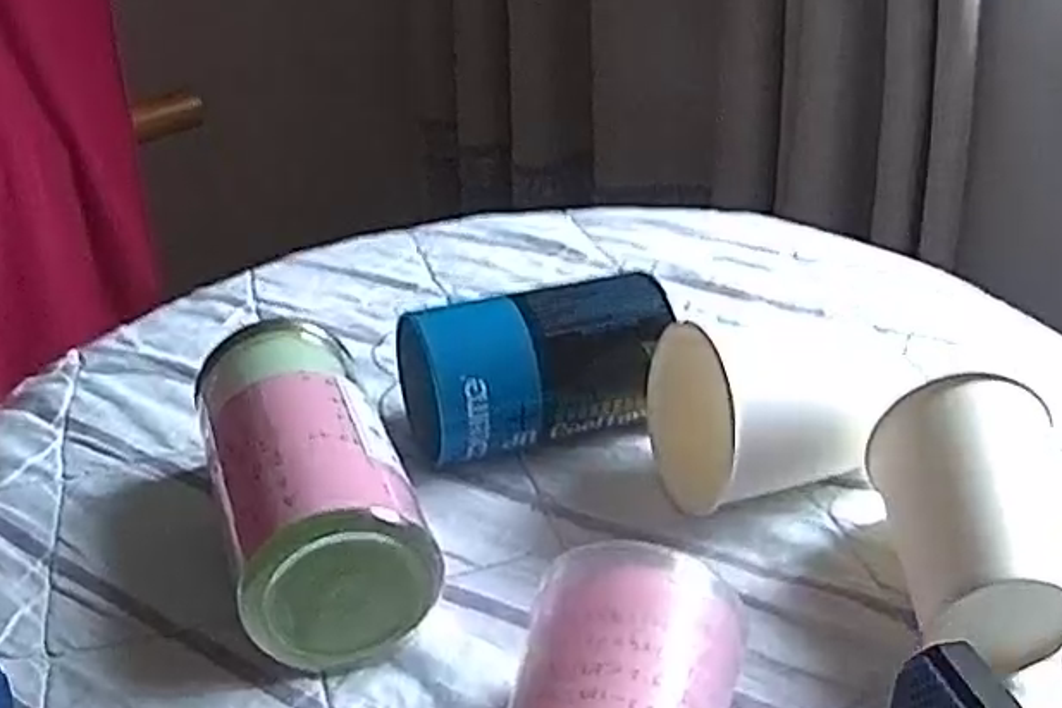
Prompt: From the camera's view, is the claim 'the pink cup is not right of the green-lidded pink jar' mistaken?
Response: yes

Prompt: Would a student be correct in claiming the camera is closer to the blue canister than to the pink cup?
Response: no

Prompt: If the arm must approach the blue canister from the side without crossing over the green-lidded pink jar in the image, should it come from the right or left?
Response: right

